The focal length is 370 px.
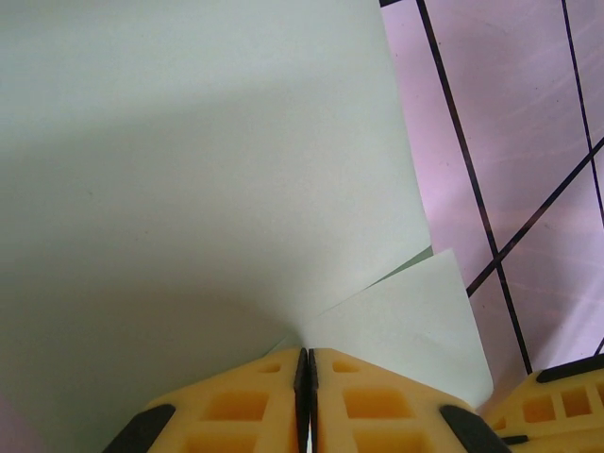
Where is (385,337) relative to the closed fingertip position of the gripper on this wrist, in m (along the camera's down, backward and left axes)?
(-0.002, -0.016, -0.024)

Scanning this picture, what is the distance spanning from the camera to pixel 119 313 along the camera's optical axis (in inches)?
2.76

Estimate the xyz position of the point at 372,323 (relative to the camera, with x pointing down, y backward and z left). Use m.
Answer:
(0.027, -0.107, -0.021)

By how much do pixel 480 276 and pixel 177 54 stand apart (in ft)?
0.405

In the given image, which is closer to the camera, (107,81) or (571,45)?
(107,81)

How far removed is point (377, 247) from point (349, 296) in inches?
0.66

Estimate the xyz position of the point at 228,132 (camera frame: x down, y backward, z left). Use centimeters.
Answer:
(-2.1, -8.2, 1.6)

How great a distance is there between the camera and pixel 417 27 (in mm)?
115

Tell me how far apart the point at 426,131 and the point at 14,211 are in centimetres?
10.8

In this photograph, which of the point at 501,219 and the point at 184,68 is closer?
the point at 184,68

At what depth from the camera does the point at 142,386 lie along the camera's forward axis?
7.3 cm

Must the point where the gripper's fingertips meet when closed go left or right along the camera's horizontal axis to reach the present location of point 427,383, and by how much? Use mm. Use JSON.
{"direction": "right", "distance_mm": 39}

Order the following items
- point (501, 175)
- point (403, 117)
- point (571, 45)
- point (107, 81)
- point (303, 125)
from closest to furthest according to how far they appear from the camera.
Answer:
point (107, 81), point (303, 125), point (403, 117), point (501, 175), point (571, 45)

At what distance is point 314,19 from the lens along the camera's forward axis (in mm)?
93

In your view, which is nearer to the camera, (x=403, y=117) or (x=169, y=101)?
(x=169, y=101)

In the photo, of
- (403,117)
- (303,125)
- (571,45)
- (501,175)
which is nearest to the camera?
(303,125)

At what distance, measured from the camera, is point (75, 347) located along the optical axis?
6.6 centimetres

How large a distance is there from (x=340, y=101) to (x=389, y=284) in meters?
0.054

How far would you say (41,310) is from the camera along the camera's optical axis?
2.49 inches

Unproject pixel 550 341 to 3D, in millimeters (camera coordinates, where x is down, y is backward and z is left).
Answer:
(52, -172, -116)

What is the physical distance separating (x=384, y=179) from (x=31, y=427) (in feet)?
0.319

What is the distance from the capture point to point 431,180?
121 millimetres

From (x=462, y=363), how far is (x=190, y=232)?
10.7 centimetres

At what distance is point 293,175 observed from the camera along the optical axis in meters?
0.092

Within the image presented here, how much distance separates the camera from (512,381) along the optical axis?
15.4cm

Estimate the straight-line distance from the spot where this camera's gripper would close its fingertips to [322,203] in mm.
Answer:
41

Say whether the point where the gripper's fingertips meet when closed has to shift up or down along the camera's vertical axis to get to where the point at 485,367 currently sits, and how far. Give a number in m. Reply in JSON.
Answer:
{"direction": "down", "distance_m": 0.018}
